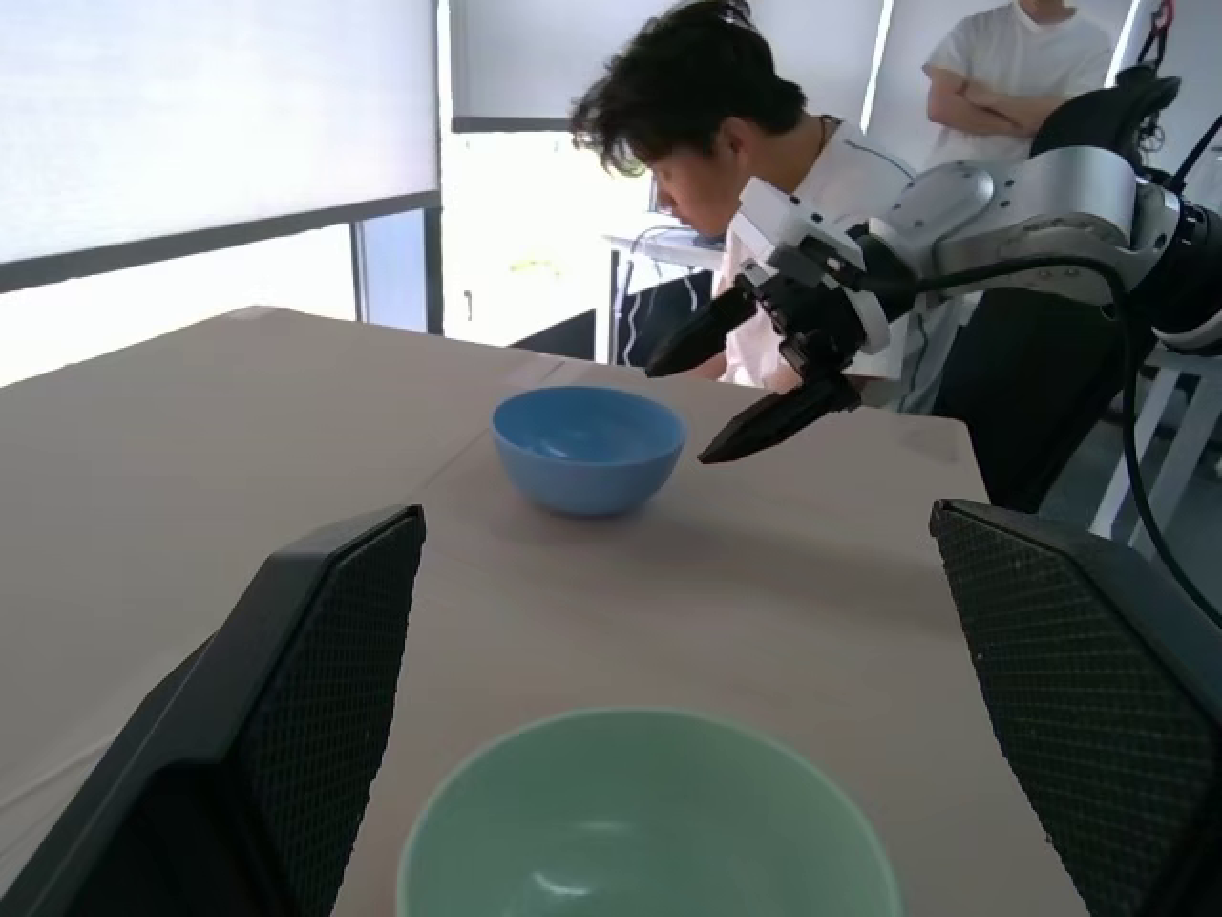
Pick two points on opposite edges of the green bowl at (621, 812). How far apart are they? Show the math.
Physical size ≈ 13.6 cm
Endpoints: (424, 812), (860, 812)
Size in the image = 860 - 424 = 436 px
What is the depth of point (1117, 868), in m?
0.067
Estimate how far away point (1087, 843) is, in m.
0.071
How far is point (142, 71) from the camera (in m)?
0.868
